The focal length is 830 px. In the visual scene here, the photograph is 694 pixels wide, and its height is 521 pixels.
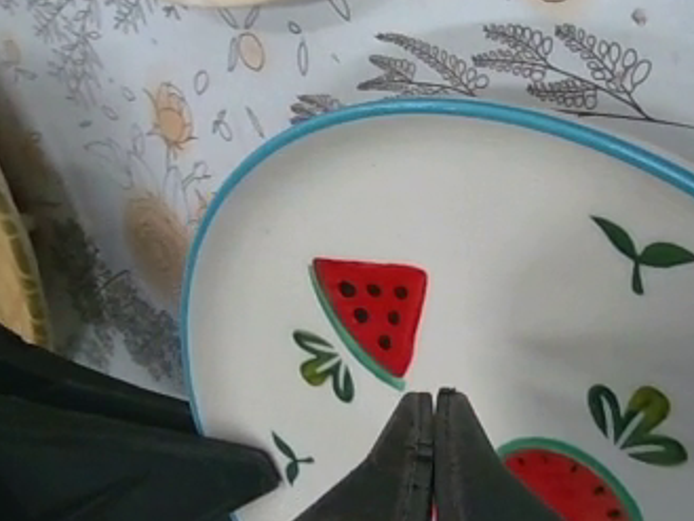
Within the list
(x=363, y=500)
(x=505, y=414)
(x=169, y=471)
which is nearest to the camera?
(x=363, y=500)

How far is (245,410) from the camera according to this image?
23.5 centimetres

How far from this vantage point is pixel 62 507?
23.2cm

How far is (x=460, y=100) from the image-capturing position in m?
0.149

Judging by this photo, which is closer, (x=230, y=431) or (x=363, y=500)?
(x=363, y=500)

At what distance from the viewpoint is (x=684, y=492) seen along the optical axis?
151 millimetres

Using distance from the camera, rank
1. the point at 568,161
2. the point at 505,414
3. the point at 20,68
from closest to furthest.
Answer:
the point at 568,161, the point at 505,414, the point at 20,68

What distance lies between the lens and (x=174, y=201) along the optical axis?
10.40 inches

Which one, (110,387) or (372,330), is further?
(110,387)

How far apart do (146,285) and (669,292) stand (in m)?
0.206

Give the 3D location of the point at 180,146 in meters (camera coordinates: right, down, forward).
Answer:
(-0.048, -0.033, 0.249)

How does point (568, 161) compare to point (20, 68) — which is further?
point (20, 68)

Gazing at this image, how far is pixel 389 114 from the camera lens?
0.160 metres

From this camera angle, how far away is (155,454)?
0.231m

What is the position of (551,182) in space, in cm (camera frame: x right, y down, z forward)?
(3.6, -1.4, 14.5)

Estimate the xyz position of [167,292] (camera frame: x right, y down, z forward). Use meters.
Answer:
(-0.061, 0.011, 0.292)

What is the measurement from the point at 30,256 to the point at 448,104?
0.208 metres

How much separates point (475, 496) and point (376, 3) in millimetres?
114

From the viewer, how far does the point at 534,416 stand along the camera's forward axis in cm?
17.1

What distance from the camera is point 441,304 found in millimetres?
178

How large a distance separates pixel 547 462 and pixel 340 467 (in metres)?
0.071

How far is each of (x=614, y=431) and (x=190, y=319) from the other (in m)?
0.116

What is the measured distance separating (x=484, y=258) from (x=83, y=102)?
0.169 m
